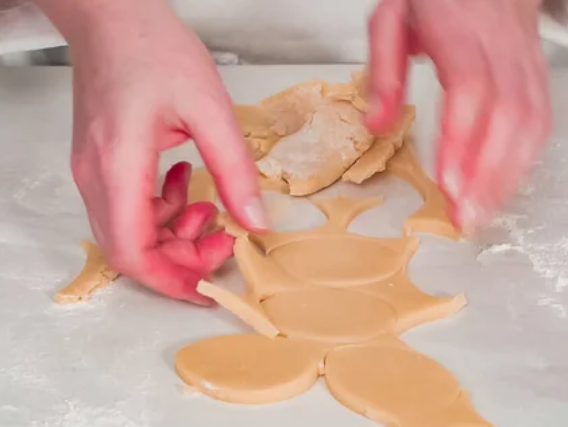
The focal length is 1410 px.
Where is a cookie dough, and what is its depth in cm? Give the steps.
Location: (317, 135)
Edge pixels: (243, 134), (404, 135)
Apparent size = sqrt((404 - 243)**2 + (135 - 134)**2) = 161 px
True size ~ 9.4 cm
Distance from the camera = focal length * true size / apparent size = 1410 * 9.4 / 161 = 82.3 cm
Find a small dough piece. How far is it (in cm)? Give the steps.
Location: (250, 368)
Edge pixels: (176, 368), (319, 368)
Apparent size = 319 - 176 = 143 px
True size ~ 6.7 cm
Distance from the camera = focal length * true size / apparent size = 1410 * 6.7 / 143 = 66.1 cm
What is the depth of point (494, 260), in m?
0.746
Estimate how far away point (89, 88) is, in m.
0.698
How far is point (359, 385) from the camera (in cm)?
64.8
